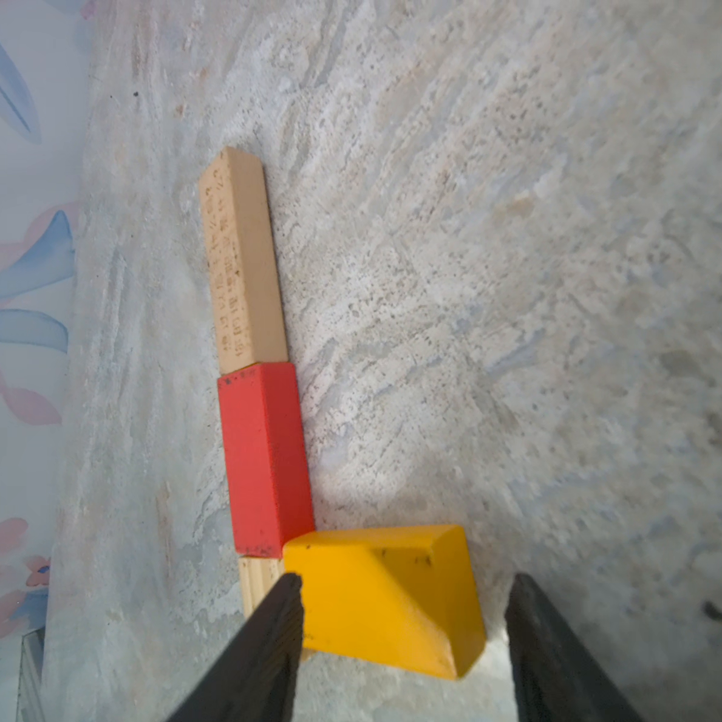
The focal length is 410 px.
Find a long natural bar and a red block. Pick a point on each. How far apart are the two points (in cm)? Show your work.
Long natural bar: at (243, 258), depth ≈ 14.2 cm
Red block: at (265, 459), depth ≈ 13.4 cm
Offset across the image ≈ 6.4 cm
Depth offset = 14.2 - 13.4 = 0.8 cm
Total distance = √(offset across the image² + depth offset²) = √(6.4² + 0.8²) = 6.4 cm
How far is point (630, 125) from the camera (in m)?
0.082
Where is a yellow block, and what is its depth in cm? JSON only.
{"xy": [387, 592], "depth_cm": 10.2}
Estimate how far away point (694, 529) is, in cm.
7.6
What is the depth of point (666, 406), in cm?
7.9
